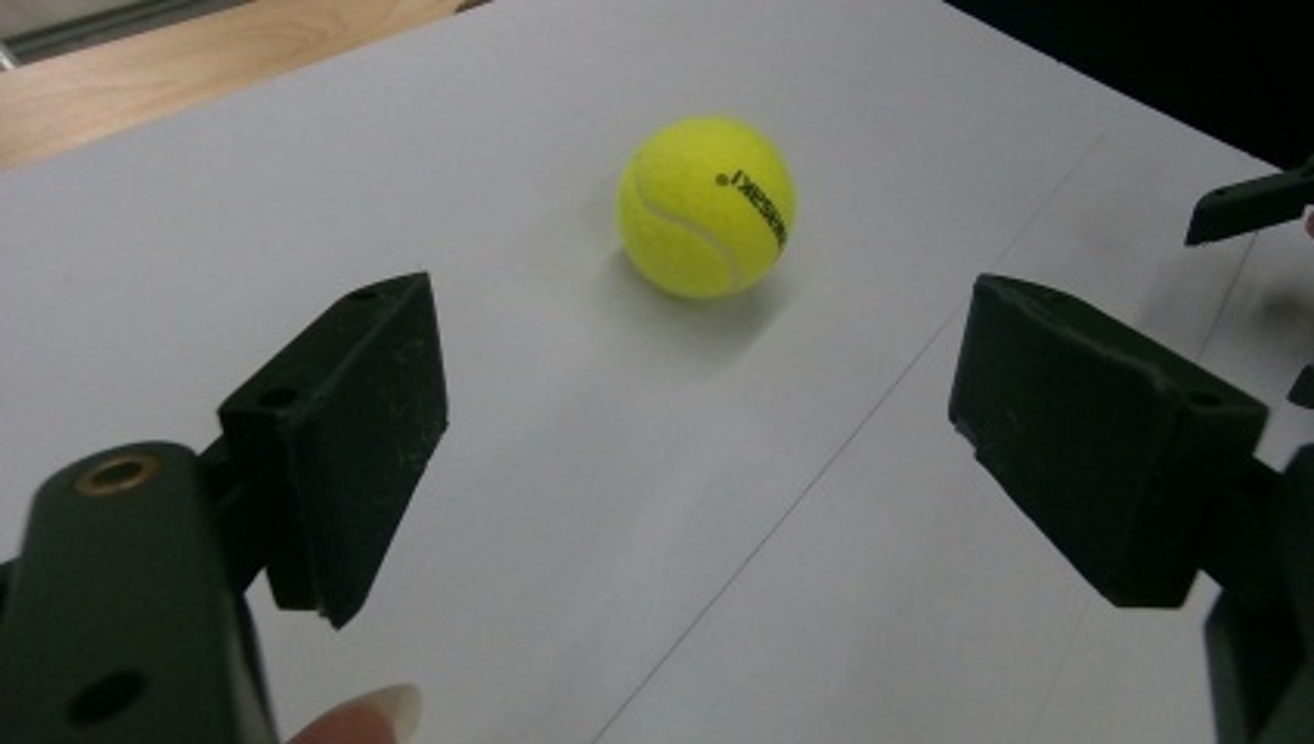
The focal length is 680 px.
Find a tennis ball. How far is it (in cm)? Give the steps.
Position in the image: (705, 199)
Endpoints: (706, 119), (706, 296)
Apparent size = 296 − 119 = 177 px
Actual size ≈ 6.1 cm
Depth = focal length × actual size ÷ apparent size = 680 × 6.1 ÷ 177 = 23.4 cm
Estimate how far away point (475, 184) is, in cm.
28.9
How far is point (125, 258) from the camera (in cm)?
24.2
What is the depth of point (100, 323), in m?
0.225
